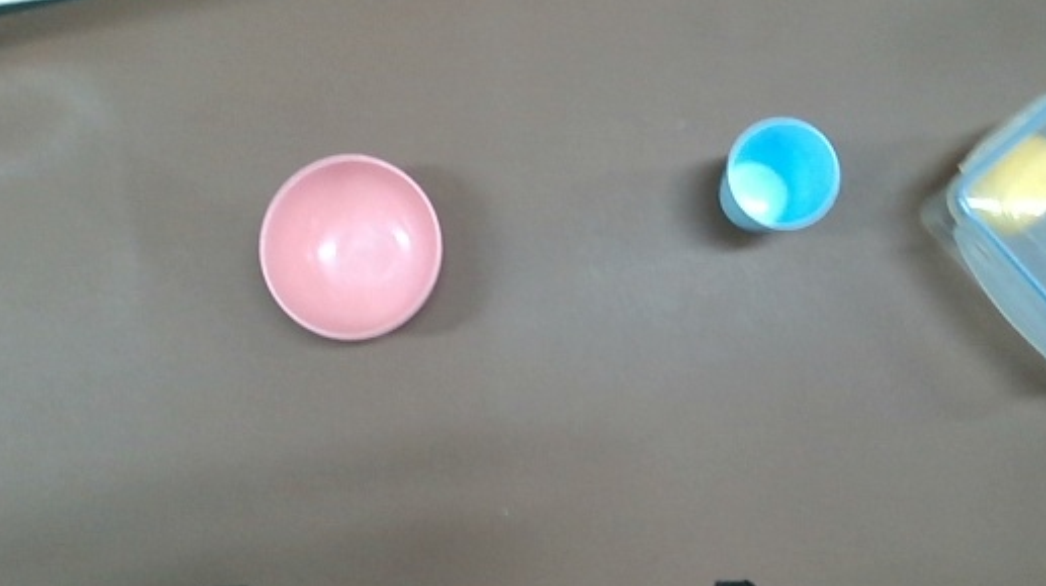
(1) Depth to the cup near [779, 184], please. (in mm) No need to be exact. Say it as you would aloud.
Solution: six hundred six millimetres
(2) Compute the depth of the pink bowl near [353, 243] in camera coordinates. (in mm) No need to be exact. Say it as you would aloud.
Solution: six hundred nine millimetres
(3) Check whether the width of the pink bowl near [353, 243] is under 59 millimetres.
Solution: nope
